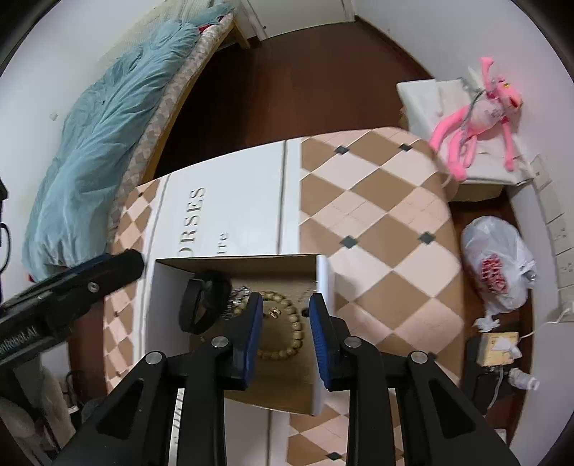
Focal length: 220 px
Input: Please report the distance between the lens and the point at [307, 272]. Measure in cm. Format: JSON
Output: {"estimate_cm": 20.8}
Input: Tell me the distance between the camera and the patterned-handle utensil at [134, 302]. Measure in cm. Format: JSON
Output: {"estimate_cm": null}
